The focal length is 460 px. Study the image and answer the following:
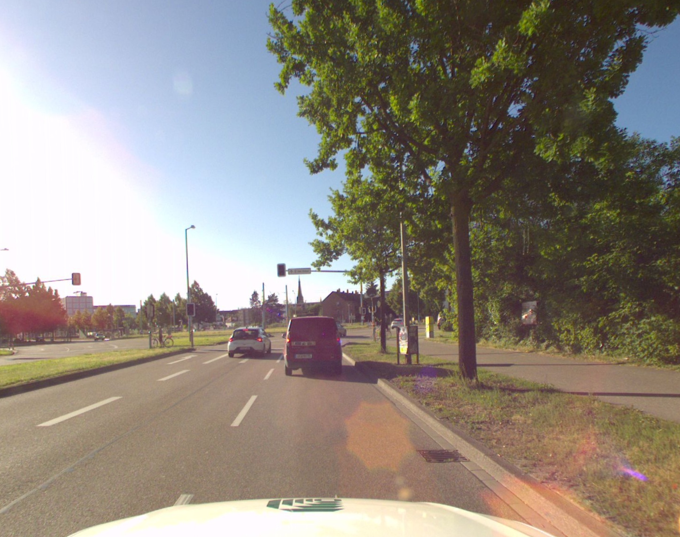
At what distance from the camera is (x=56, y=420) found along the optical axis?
6925 millimetres

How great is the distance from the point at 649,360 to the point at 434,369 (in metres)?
4.88

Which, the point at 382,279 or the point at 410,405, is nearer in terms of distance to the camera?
the point at 410,405

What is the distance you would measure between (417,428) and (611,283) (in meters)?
7.85

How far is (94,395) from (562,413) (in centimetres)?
934

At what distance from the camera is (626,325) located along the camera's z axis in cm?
1155

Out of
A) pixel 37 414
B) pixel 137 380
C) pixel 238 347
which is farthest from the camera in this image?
pixel 238 347

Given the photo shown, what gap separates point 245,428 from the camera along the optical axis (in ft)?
21.4

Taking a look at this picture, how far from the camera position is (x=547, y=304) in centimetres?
1579

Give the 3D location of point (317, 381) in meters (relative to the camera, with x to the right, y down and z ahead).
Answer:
(-0.67, 2.99, 11.91)

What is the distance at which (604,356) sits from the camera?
41.6 feet

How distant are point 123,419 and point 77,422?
710mm

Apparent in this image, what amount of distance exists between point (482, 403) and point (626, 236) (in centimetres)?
714

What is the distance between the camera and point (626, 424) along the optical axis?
237 inches

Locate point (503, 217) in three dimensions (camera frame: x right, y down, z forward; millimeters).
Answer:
(4507, -1347, 13649)

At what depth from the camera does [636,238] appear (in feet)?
38.1

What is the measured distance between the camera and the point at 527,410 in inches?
283

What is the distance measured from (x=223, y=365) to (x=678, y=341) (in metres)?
13.6

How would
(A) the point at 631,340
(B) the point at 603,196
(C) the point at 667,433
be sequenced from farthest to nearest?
(A) the point at 631,340 → (B) the point at 603,196 → (C) the point at 667,433

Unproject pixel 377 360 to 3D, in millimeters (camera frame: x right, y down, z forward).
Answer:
(1222, 3213, 15935)

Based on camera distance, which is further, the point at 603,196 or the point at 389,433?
the point at 603,196

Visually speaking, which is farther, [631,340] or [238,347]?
[238,347]

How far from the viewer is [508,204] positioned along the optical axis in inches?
392
